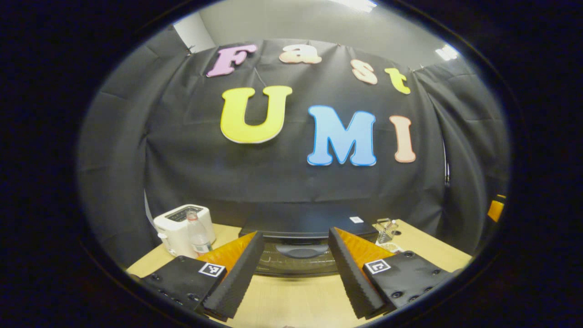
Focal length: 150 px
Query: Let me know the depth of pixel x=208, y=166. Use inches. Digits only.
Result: 23.6
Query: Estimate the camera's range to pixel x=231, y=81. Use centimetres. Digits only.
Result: 64.3
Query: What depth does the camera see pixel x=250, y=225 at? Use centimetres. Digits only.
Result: 33.1
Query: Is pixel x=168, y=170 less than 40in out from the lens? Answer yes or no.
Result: Yes
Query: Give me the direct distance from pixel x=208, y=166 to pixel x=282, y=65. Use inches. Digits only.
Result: 29.9
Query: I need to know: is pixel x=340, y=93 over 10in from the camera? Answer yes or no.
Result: Yes
